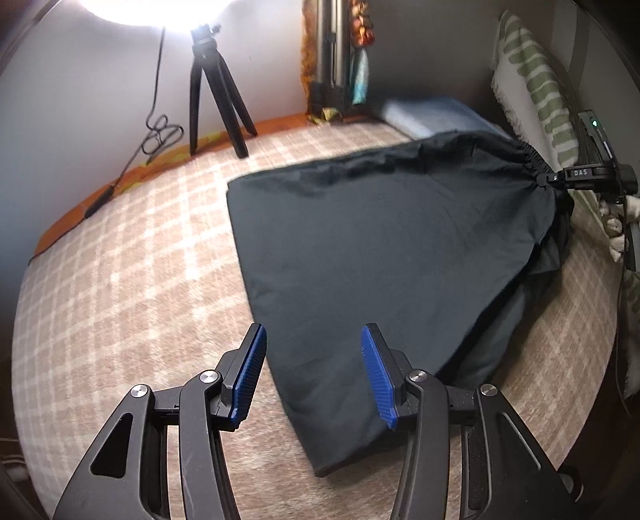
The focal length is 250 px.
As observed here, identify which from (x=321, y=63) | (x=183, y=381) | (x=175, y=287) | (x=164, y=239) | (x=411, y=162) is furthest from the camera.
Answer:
(x=321, y=63)

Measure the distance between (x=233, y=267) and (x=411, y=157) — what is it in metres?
0.225

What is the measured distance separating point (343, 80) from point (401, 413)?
402 millimetres

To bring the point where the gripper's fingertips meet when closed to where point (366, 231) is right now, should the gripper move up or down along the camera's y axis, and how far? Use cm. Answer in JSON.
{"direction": "up", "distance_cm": 5.9}

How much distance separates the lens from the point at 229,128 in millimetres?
266

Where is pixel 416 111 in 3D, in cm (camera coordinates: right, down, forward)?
(17.4, -26.3, 34.8)

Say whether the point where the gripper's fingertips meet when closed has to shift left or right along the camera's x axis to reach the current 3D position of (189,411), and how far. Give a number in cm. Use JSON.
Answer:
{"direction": "left", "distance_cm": 3.8}

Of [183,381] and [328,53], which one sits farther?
[328,53]

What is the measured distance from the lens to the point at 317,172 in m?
0.240

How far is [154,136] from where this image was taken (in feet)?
0.874

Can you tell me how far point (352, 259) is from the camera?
18.7cm

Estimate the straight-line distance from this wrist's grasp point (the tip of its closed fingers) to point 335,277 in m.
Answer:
0.059

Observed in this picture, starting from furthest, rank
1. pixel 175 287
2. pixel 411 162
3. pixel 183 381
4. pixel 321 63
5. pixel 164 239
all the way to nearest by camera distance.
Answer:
1. pixel 321 63
2. pixel 411 162
3. pixel 164 239
4. pixel 175 287
5. pixel 183 381

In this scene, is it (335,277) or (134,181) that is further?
(134,181)

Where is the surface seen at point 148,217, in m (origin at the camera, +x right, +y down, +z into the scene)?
(-0.195, -0.049, 0.231)

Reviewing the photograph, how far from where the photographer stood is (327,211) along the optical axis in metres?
0.215

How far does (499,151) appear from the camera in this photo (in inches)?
9.84

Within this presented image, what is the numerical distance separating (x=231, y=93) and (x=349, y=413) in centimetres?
37.8

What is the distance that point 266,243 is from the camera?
19.6cm

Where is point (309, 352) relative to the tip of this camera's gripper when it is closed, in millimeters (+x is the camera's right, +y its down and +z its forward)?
(-5, 26, 23)

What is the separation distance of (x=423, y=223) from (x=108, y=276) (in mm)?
317

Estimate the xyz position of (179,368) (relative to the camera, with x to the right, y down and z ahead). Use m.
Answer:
(-0.097, 0.076, 0.140)

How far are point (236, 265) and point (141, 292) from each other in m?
0.094

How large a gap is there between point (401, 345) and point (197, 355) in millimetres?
139

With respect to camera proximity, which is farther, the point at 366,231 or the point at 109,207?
the point at 109,207

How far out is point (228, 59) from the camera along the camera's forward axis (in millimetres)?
258

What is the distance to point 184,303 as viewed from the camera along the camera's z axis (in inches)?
6.68
